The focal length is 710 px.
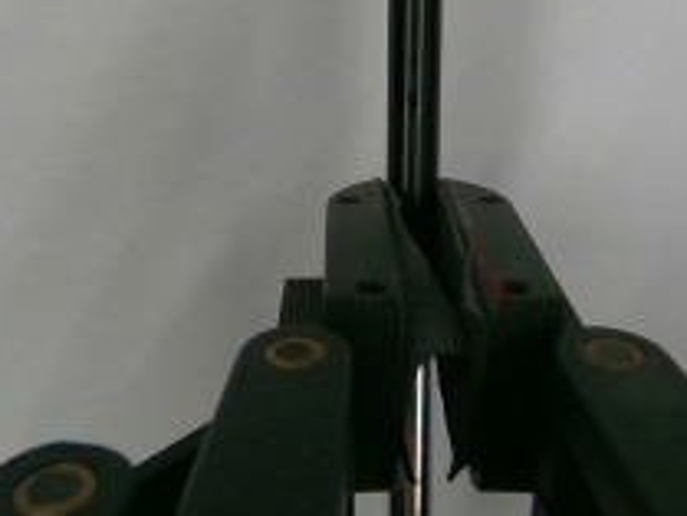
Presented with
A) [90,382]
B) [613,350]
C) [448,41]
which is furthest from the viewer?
[90,382]

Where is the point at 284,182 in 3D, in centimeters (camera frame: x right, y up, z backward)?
(-1.1, 1.5, -13.6)

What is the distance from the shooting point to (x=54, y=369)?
148 mm

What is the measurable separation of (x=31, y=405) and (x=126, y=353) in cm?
2.5

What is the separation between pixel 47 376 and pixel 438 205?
0.316ft

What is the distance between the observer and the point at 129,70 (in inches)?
5.29

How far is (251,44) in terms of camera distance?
0.131 meters

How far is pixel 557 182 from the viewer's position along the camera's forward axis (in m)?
0.131

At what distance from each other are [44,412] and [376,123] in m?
0.091

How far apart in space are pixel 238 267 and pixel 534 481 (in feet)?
0.252

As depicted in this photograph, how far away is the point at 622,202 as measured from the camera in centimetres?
13.1

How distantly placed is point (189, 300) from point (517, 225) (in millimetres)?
76

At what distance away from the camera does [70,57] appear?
13.5cm

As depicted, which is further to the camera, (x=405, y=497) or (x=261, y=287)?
(x=261, y=287)

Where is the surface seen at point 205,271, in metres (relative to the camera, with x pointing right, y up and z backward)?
(-0.027, -0.002, -0.141)

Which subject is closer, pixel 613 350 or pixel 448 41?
pixel 613 350

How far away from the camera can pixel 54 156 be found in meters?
0.139

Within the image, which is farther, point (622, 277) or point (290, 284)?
point (622, 277)

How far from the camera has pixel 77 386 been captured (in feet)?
0.488

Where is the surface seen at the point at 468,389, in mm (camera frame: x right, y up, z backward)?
(14, -14, -79)

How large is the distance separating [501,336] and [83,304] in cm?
9.8

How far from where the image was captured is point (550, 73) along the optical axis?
0.417ft

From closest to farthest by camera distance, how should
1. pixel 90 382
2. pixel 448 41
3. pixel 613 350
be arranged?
pixel 613 350 → pixel 448 41 → pixel 90 382
